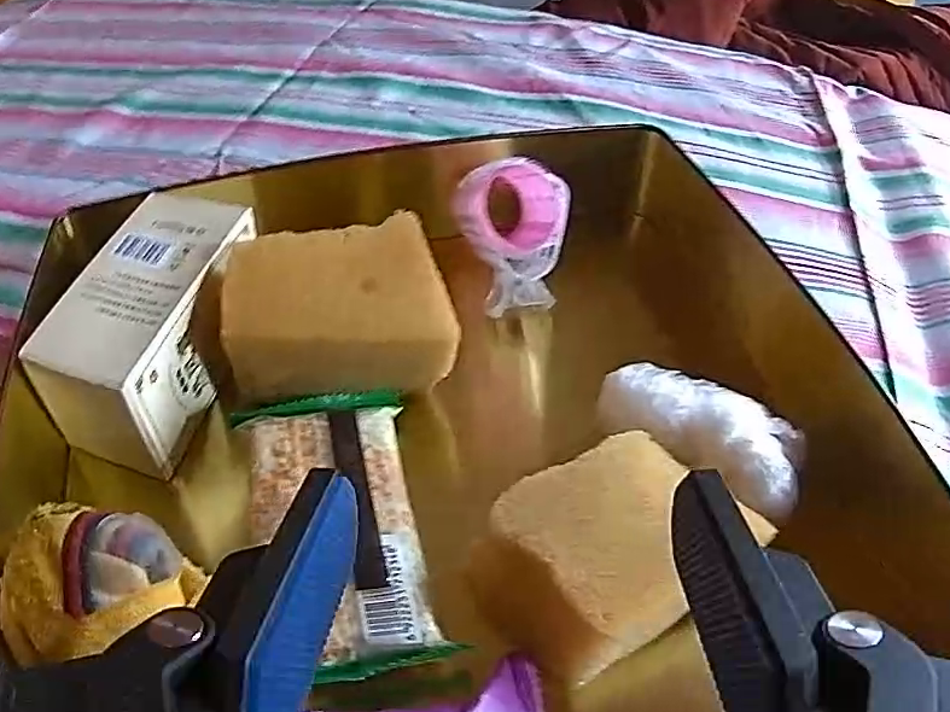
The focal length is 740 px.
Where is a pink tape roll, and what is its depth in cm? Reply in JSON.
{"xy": [512, 205], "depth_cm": 27.8}
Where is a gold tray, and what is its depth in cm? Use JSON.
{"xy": [832, 338], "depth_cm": 24.0}
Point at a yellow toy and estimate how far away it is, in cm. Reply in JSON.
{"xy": [95, 579], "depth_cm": 15.9}
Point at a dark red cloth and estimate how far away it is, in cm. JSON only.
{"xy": [832, 24], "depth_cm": 62.5}
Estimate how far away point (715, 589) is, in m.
0.09
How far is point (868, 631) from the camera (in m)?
0.07
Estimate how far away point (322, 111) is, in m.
0.43
